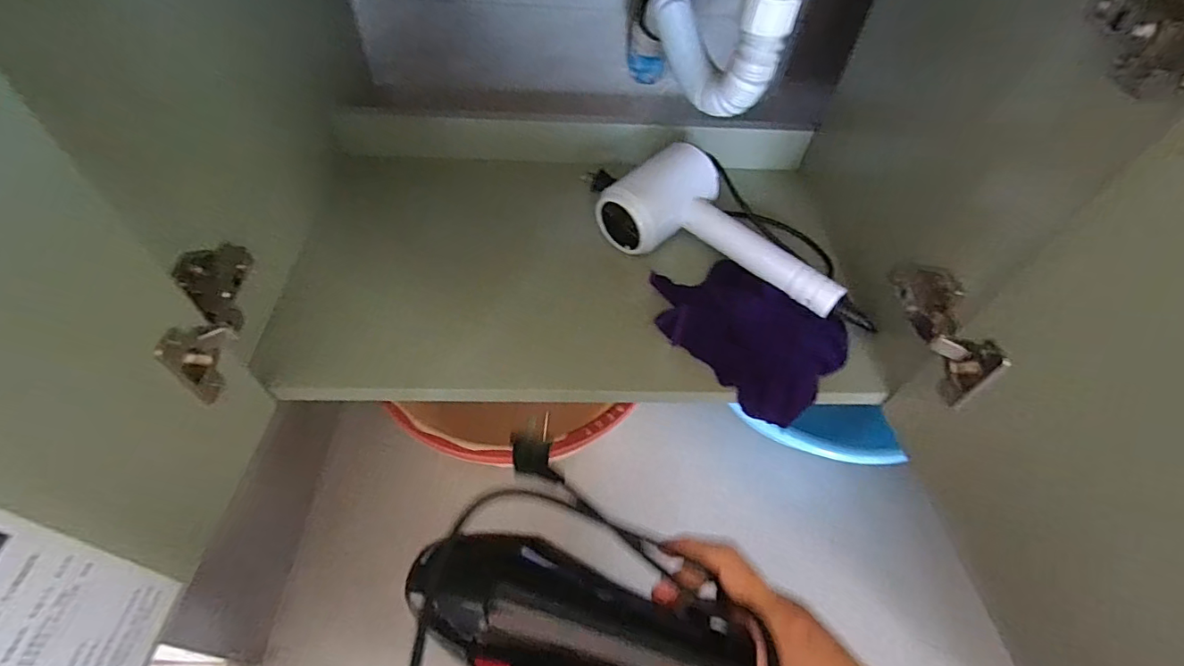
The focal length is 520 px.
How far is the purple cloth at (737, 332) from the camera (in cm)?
46.5
